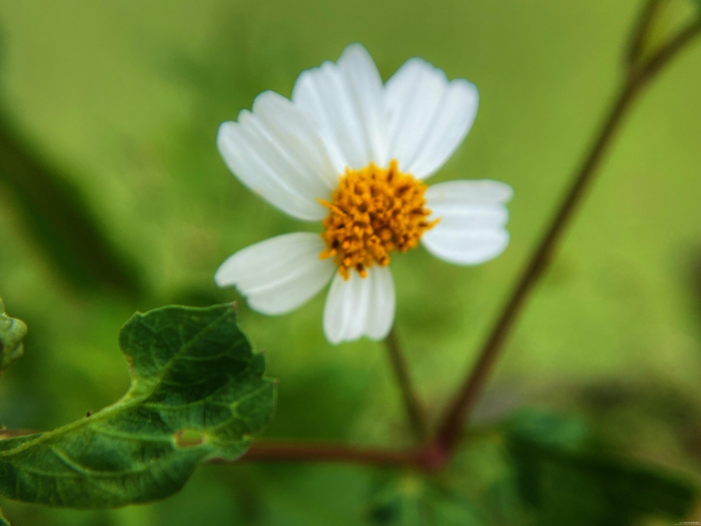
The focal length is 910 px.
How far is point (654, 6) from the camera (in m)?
0.093
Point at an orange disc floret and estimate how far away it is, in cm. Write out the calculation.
Location: (374, 217)
Endpoints: (321, 257), (415, 177)
Apparent span = √((415 - 321)² + (257 - 177)²) = 123 px
True span ≈ 1.1 cm
Depth = focal length · true span / apparent span = 910 · 1.1 / 123 = 8.1 cm
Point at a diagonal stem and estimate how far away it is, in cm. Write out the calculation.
Location: (406, 386)
Endpoints: (392, 328), (424, 440)
Apparent span = √((424 - 392)² + (440 - 328)²) = 116 px
True span ≈ 1.3 cm
Depth = focal length · true span / apparent span = 910 · 1.3 / 116 = 10.2 cm
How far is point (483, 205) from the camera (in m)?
0.087
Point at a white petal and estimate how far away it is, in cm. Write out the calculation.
Location: (280, 155)
Endpoints: (242, 112), (326, 213)
Apparent span = √((326 - 242)² + (213 - 112)²) = 131 px
True span ≈ 1.1 cm
Depth = focal length · true span / apparent span = 910 · 1.1 / 131 = 7.6 cm
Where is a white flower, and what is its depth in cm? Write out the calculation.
Location: (357, 189)
Endpoints: (265, 313), (444, 73)
Apparent span = √((444 - 265)² + (313 - 73)²) = 299 px
True span ≈ 2.7 cm
Depth = focal length · true span / apparent span = 910 · 2.7 / 299 = 8.2 cm
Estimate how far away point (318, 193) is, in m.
0.083
